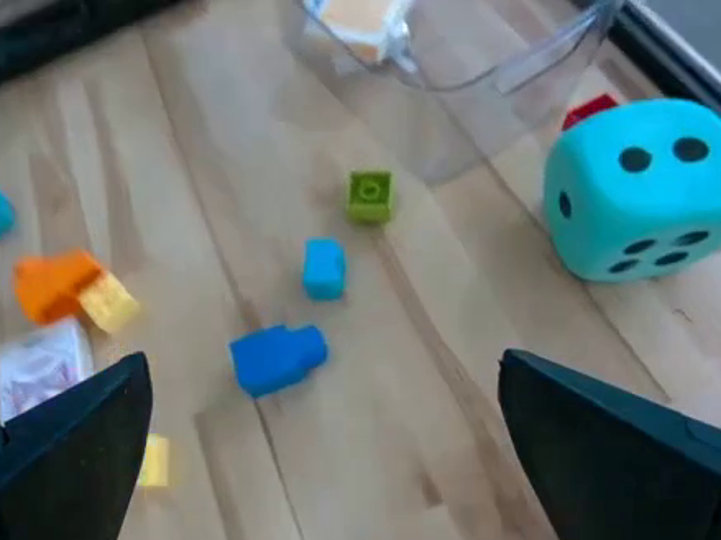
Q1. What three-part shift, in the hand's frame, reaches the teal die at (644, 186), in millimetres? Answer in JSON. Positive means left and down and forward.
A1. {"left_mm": -177, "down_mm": -11, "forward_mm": 186}

